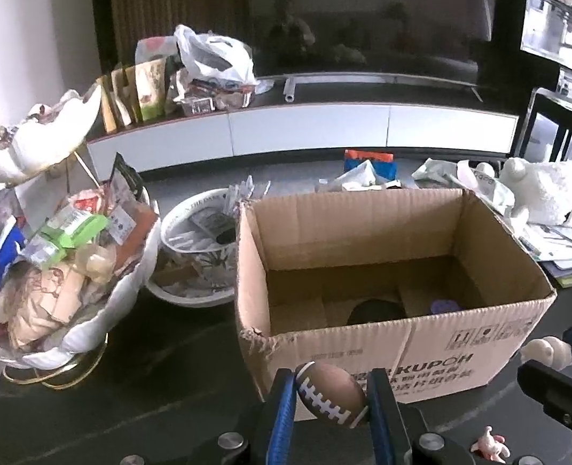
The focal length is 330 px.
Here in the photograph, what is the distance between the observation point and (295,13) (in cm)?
125.0

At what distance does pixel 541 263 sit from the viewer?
1.287 feet

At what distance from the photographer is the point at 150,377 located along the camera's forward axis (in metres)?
0.33

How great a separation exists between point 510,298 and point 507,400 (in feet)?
0.40

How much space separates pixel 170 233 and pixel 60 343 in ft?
0.71

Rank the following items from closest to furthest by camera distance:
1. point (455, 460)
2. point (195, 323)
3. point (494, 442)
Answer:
point (455, 460), point (494, 442), point (195, 323)

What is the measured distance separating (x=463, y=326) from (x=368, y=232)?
139 millimetres

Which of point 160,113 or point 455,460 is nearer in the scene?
point 455,460

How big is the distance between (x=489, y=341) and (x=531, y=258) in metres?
0.08

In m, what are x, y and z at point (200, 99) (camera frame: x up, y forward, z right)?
(0.538, 1.218, -0.348)

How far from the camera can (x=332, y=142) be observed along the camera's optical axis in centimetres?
134.3

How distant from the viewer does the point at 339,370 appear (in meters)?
0.11

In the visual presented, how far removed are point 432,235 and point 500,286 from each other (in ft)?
0.28

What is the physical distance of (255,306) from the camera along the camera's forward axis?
23.8cm

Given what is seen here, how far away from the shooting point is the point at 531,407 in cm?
23.9

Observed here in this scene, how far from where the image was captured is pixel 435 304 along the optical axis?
0.32 m

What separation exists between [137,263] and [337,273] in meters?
0.21

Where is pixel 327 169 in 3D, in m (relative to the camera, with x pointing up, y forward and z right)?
(0.286, 1.465, 0.181)

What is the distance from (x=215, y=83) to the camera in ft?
4.30

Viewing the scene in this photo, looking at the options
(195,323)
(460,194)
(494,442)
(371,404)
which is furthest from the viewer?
(195,323)

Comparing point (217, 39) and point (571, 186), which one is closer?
point (571, 186)

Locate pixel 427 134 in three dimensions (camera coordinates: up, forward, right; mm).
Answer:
(450, 1311, 597)

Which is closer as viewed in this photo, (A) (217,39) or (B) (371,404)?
(B) (371,404)
